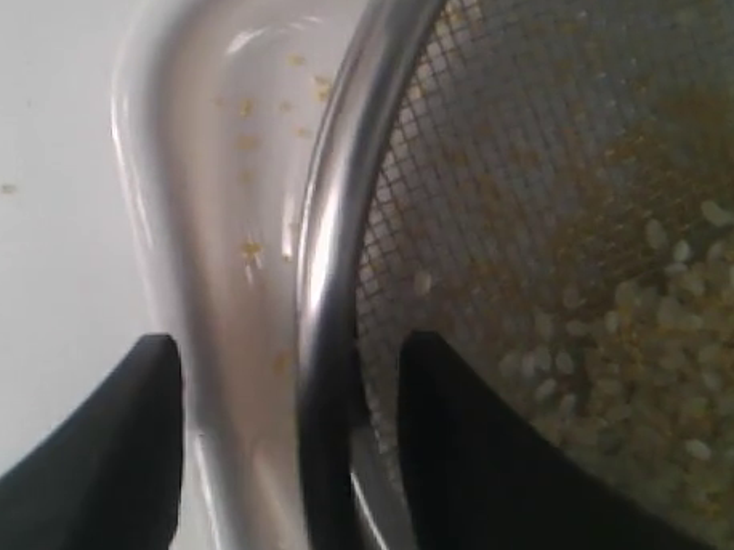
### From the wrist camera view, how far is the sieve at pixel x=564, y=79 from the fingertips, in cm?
Distance from the claw tips to the sieve at pixel x=564, y=79 is estimated at 6.9 cm.

